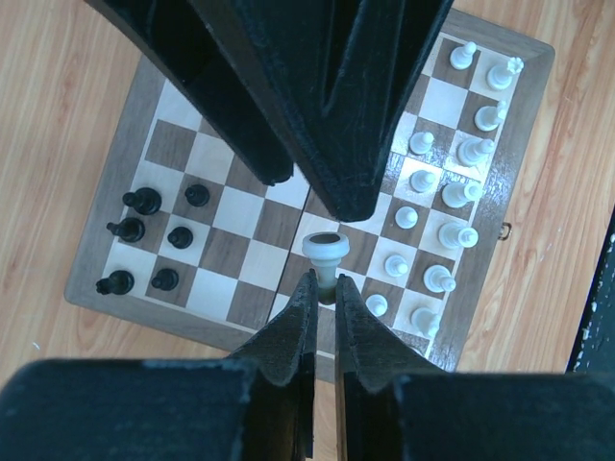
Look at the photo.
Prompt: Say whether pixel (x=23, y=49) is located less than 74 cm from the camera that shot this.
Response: yes

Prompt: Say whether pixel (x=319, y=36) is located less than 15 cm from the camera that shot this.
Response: yes

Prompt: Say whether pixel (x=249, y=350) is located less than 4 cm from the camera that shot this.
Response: no

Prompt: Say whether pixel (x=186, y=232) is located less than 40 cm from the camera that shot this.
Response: yes

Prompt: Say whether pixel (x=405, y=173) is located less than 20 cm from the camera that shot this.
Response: no

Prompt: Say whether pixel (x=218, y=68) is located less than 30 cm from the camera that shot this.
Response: yes

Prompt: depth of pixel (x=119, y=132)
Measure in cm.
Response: 30.2 cm

